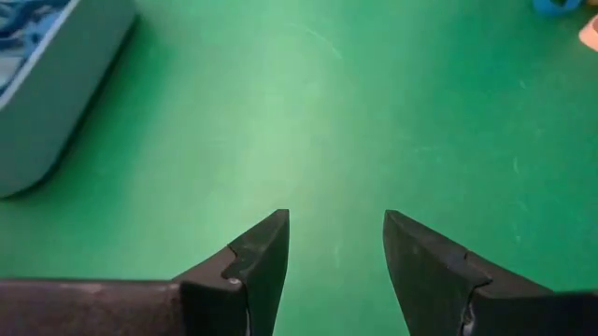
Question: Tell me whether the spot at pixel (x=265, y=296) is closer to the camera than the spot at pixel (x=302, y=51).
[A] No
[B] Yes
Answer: B

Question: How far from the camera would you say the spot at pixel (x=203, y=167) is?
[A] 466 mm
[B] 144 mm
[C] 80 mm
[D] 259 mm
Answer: D

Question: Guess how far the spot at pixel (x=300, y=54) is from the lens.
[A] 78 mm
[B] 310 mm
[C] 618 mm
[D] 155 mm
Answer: B

